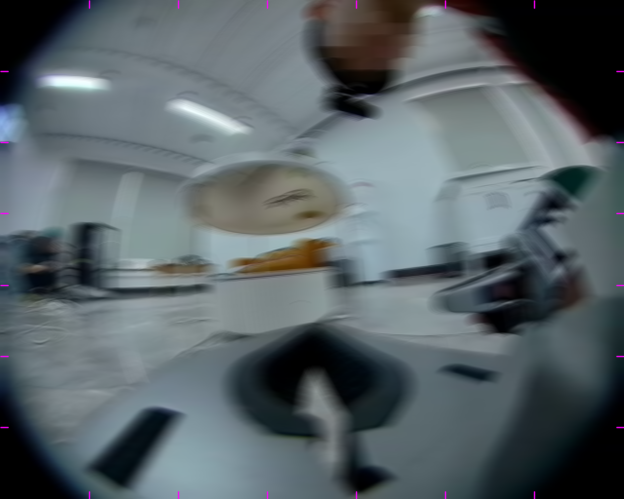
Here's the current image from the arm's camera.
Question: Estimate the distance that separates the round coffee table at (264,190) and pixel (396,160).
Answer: ~1932 mm.

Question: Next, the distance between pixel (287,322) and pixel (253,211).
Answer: ~414 mm.

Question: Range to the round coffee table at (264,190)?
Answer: ~408 mm.

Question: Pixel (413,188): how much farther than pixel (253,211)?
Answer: ~902 mm.

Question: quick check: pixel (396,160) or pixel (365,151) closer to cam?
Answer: Pixel (396,160).

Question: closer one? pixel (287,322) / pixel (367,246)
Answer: Pixel (287,322).

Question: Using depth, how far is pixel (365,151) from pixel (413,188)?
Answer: ~884 mm.

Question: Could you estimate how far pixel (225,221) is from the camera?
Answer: ~556 mm.

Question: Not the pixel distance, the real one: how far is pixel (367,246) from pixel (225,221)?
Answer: ~1310 mm.

